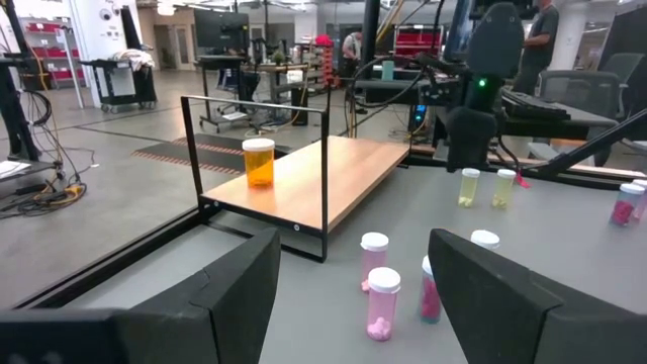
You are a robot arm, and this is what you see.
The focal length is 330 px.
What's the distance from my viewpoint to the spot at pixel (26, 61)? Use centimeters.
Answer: About 211cm from the camera.
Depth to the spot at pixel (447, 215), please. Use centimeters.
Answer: I'd say 53cm.
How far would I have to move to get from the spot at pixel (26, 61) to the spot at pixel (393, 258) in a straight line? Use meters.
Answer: Best guess: 2.79m.
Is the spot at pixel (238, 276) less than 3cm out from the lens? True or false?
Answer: False
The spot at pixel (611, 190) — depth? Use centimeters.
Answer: Approximately 62cm.
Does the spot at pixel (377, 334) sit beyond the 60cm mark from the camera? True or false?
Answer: False
